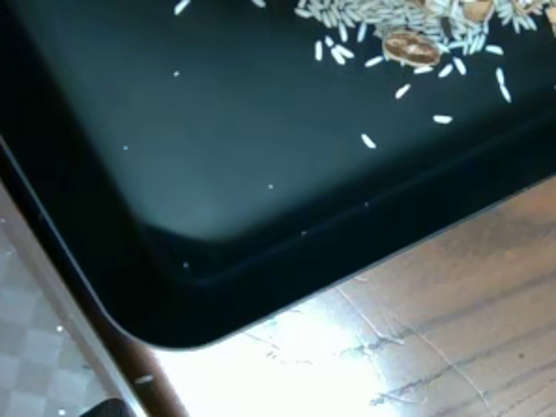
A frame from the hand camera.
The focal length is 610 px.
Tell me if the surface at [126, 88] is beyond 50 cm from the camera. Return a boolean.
False
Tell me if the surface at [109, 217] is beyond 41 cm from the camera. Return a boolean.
False
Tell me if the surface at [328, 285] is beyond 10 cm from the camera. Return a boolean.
True
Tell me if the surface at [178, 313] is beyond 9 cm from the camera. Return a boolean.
True
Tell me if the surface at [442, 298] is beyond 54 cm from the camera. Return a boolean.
False
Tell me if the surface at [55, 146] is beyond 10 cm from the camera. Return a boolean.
True
